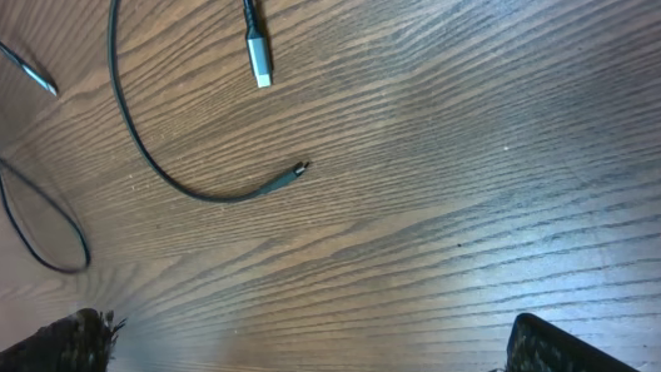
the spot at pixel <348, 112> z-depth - 22.2 cm
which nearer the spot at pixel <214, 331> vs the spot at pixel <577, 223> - The spot at pixel <577, 223>
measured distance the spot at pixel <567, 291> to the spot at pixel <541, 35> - 12.5 cm
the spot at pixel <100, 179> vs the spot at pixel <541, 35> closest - The spot at pixel <541, 35>
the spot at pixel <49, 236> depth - 45.4 cm
